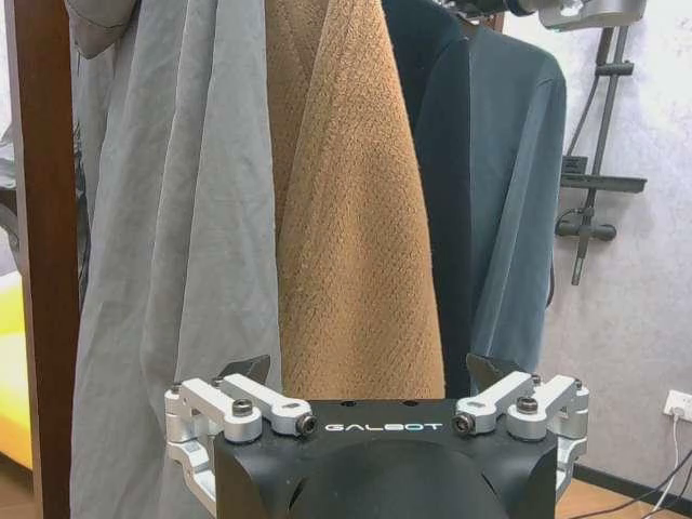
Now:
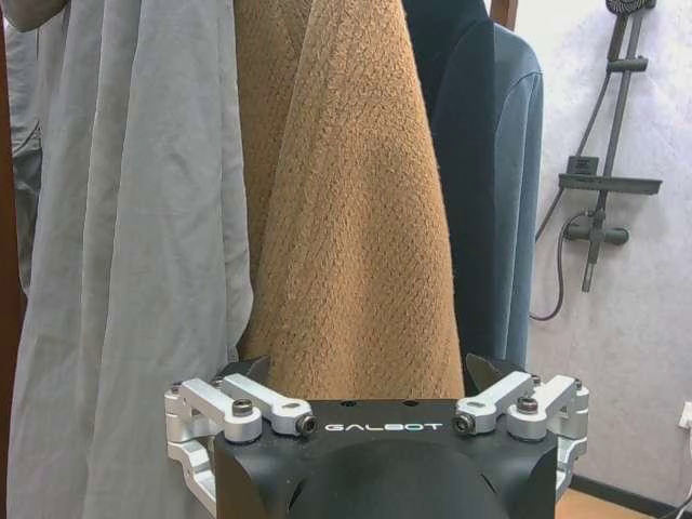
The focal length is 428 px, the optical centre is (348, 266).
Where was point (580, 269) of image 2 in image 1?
[569, 264]
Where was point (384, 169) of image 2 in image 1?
[376, 168]
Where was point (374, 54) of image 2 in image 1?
[368, 79]
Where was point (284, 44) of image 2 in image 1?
[297, 69]
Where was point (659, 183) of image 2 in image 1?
[644, 181]
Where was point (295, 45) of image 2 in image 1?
[306, 71]
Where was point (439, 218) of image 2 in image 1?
[419, 207]
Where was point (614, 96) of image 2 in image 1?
[602, 98]
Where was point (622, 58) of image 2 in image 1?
[609, 63]
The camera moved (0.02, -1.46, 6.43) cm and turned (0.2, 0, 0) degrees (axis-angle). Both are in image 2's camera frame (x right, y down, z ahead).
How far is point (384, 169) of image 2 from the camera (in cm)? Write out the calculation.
Same point in image 1: (376, 168)
Lens distortion: small
With the camera's turn undone = (376, 168) rotated by (-0.2, 0, 0) degrees = (376, 170)
Disparity in x = 376 − 384 = -8 px, too small to triangulate
Depth ≈ 21.4 cm
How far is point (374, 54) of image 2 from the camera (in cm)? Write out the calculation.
Same point in image 1: (368, 79)
Lens distortion: small
With the camera's turn undone = (368, 79) rotated by (-0.2, 0, 0) degrees = (368, 81)
Disparity in y = 81 − 54 = 27 px
Pixels from centre = 81 − 266 = -185 px
Depth = (focal length × move down − pixels from centre × move ahead) / disparity = (428 × (-1.46) − (-185) × 6.43) / 27 = (-624.88 − (-1189.55)) / 27 = 564.67 / 27 = 20.9 cm
